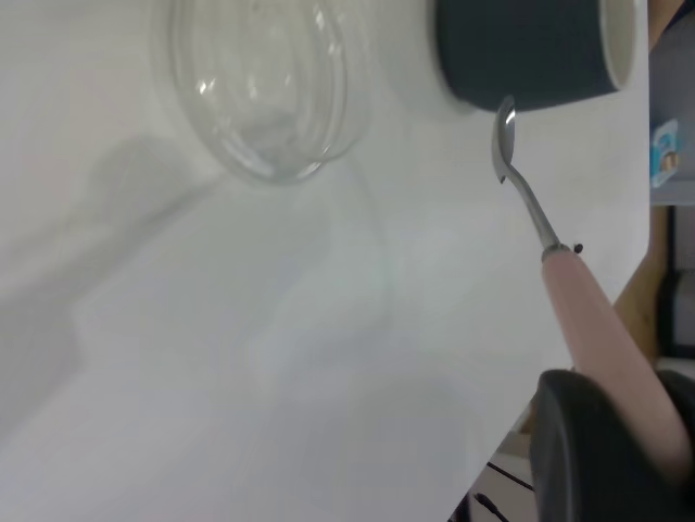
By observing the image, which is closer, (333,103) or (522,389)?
(333,103)

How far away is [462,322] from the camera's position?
1.398ft

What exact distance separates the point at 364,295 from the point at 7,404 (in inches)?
7.04

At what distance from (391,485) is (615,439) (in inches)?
11.13

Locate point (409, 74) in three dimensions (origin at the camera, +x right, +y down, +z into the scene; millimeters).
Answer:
(29, -103, 354)

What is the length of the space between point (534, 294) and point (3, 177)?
428 mm

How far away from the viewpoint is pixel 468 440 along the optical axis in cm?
44.5

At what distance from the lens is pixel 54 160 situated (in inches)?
7.59

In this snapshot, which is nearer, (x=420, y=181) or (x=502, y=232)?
(x=420, y=181)

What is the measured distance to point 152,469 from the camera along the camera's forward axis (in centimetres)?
22.7

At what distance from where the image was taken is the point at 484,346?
458mm

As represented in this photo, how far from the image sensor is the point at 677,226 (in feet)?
18.32

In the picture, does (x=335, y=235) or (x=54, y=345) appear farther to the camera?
(x=335, y=235)

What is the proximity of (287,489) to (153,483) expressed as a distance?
7.6 centimetres

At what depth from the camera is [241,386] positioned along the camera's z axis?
26.1 centimetres

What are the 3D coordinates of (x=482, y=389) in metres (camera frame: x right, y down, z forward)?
(0.088, 0.084, 0.459)

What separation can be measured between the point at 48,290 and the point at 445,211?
0.25 metres

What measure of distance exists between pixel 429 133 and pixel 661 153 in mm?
1332

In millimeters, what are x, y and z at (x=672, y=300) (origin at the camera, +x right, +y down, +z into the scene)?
(2584, 262, 5463)

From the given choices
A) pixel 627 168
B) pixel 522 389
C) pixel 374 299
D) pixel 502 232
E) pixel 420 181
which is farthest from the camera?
pixel 627 168

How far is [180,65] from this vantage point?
0.23m

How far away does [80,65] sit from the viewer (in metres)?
0.20

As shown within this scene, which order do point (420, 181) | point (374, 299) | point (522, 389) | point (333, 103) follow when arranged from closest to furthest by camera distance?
point (333, 103) → point (374, 299) → point (420, 181) → point (522, 389)
